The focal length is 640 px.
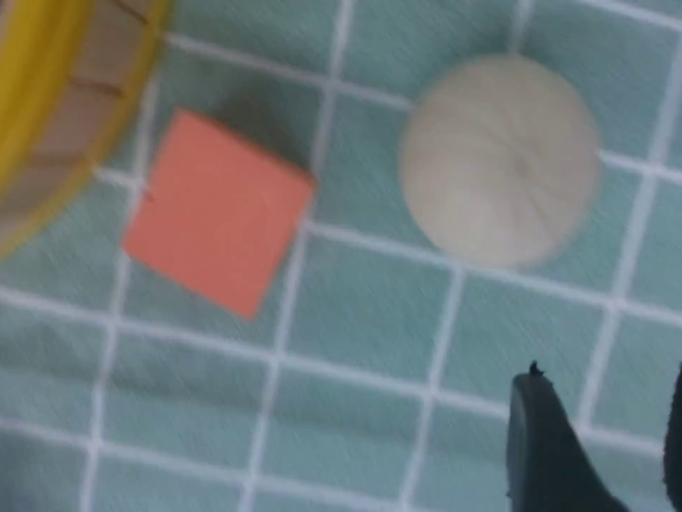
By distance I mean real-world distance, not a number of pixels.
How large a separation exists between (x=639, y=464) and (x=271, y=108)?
15.3cm

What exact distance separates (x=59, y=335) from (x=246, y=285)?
0.220 ft

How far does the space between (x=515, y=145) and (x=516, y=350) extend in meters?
0.06

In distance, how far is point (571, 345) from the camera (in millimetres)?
188

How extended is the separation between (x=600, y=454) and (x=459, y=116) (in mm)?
111

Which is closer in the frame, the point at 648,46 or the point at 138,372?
the point at 648,46

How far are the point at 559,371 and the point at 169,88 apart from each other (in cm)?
14.2

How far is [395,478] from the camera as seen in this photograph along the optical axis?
201mm

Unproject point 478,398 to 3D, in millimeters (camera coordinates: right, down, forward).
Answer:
(42, 43, 194)

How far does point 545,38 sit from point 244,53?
0.274ft

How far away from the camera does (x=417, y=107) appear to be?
0.18 m

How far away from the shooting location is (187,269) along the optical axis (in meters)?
0.18

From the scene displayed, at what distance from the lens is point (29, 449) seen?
211 millimetres

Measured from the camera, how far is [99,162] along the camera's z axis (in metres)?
0.19

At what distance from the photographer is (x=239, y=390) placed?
0.20 m

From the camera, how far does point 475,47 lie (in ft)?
0.59

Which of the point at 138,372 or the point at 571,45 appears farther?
the point at 138,372

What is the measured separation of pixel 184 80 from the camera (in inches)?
7.42

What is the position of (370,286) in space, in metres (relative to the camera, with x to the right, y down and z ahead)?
(0.009, 0.009, 0.190)

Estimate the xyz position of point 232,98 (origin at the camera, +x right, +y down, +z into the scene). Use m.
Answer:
(-0.031, -0.045, 0.188)
